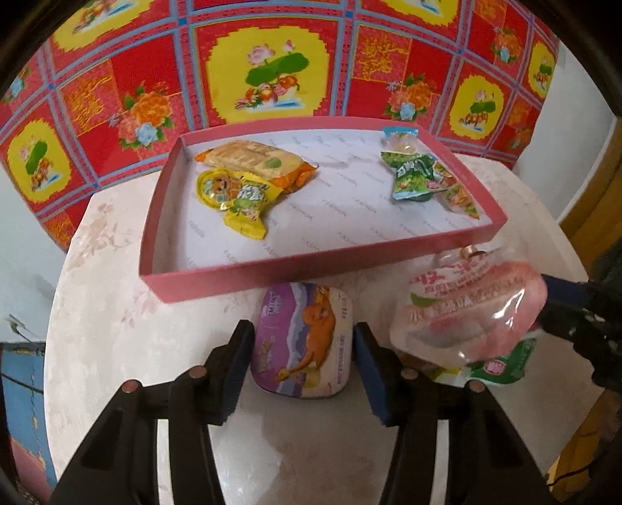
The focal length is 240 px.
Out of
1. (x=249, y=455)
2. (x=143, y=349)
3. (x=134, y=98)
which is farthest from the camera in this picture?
(x=134, y=98)

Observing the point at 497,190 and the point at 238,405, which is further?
the point at 497,190

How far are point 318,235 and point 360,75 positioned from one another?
0.604 ft

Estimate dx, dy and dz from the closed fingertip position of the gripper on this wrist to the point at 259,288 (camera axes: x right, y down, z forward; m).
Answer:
(-0.024, -0.020, 0.009)

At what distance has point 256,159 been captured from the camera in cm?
17.8

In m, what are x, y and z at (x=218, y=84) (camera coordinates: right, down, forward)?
(-0.077, -0.168, 0.165)

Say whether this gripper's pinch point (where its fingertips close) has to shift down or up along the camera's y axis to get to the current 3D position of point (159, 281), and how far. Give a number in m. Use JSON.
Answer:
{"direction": "up", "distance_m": 0.026}

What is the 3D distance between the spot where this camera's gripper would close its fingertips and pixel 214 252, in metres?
0.08

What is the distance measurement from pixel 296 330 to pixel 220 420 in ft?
0.18

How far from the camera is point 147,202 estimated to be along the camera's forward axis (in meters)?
0.18

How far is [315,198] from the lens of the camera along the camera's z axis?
7.32 inches

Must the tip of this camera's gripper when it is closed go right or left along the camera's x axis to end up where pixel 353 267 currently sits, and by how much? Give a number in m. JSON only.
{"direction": "right", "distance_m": 0.032}

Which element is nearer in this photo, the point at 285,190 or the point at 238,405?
the point at 238,405

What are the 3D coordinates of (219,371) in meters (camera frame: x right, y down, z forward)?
(-0.030, 0.039, 0.077)

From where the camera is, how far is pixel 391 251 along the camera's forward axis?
136 mm

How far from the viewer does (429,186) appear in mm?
172

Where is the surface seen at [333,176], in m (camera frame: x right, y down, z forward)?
(0.030, -0.080, 0.204)

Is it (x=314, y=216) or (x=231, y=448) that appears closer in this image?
(x=231, y=448)

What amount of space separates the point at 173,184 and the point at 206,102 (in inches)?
3.51

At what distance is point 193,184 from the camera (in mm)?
191

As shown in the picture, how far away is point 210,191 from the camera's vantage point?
15.9cm

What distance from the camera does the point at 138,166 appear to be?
0.20m

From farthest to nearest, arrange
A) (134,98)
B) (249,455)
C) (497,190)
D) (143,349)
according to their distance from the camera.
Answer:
1. (497,190)
2. (134,98)
3. (143,349)
4. (249,455)

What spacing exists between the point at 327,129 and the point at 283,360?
0.24m

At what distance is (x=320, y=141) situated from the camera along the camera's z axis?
0.786 feet

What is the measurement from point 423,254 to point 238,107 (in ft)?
0.70

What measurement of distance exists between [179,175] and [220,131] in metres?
0.06
